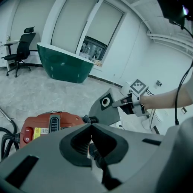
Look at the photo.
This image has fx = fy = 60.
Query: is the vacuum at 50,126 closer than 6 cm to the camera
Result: No
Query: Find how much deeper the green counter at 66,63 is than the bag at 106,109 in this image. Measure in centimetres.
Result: 49.0
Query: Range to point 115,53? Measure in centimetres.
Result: 149.2
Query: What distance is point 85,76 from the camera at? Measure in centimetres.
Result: 121.9
